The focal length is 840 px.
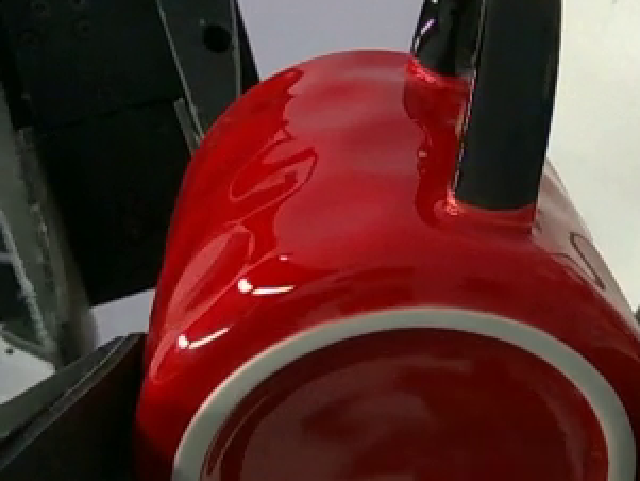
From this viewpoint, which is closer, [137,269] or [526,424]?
[526,424]

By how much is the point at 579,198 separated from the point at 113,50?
433 mm

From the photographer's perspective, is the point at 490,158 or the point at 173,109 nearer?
the point at 490,158

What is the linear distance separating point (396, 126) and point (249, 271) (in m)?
0.04

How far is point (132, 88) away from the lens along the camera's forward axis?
0.23m

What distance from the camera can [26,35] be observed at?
0.23 meters

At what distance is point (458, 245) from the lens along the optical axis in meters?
0.10

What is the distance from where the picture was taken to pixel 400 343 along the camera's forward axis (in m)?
0.11

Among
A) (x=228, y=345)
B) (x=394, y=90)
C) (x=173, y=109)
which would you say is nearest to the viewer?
(x=228, y=345)

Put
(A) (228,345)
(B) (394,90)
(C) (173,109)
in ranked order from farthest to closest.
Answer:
(C) (173,109), (B) (394,90), (A) (228,345)

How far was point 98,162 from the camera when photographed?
235mm

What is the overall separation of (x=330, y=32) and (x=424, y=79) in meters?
0.70

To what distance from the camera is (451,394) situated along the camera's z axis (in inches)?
4.31

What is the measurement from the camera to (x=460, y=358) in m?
0.11

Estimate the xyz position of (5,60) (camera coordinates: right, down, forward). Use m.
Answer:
(-0.083, -0.048, 0.229)

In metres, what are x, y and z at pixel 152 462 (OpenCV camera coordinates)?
(-0.022, 0.030, 0.114)

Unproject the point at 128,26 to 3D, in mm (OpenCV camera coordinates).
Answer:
(-51, -58, 232)

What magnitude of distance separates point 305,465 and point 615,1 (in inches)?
24.25

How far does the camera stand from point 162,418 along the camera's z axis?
0.363ft

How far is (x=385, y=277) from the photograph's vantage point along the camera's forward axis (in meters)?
0.10

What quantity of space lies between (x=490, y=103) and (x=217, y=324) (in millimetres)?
45

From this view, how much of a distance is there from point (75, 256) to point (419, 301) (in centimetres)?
15.3
